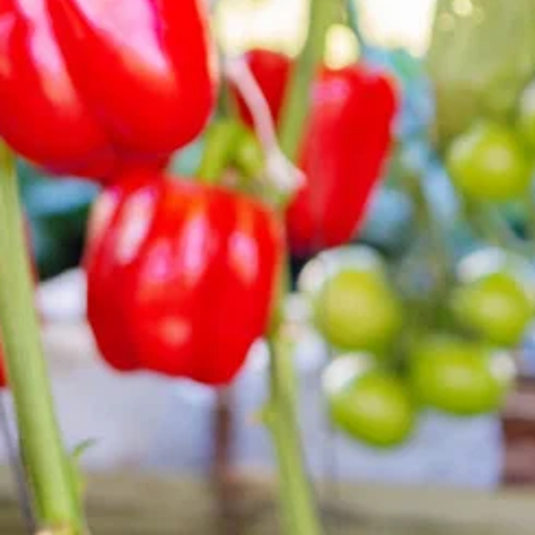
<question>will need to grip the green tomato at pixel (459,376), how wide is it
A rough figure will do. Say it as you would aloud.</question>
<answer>five centimetres</answer>
